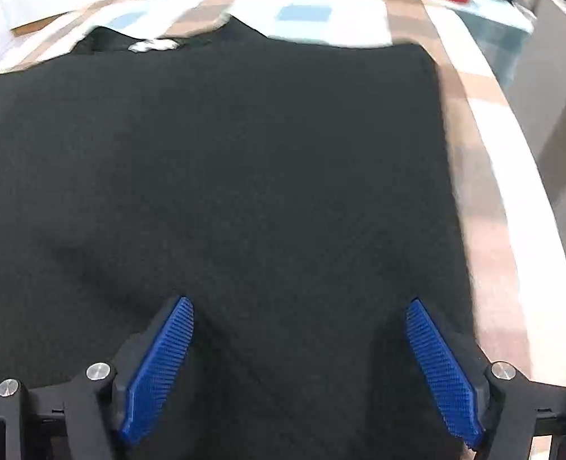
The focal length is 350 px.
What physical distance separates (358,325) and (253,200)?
77 millimetres

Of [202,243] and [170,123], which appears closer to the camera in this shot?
[202,243]

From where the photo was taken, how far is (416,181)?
0.172 m

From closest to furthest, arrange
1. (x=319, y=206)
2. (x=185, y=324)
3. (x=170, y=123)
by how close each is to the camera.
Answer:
(x=185, y=324)
(x=319, y=206)
(x=170, y=123)

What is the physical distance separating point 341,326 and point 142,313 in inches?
3.23

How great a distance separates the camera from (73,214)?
0.547ft

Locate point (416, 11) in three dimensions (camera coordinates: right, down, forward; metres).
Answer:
(0.192, -0.315, 0.399)

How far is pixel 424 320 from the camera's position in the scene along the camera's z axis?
0.099m

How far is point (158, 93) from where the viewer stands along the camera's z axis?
0.235m

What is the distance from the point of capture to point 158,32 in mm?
363

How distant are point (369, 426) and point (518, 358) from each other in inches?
3.59

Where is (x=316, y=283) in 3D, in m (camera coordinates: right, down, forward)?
(0.014, 0.022, 0.141)

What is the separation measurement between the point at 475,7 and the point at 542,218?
0.927 metres

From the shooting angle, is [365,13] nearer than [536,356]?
No

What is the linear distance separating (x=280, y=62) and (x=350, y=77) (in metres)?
0.059

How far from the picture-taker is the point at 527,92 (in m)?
0.622

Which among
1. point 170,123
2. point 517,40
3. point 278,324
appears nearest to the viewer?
point 278,324

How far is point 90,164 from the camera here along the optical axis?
7.55 inches

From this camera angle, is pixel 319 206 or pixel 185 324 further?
pixel 319 206

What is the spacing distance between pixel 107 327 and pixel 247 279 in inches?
2.57

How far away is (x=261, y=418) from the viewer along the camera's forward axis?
0.368 ft

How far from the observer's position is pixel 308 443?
0.106 m

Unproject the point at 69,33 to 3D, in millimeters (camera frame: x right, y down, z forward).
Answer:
(-357, -314, 418)
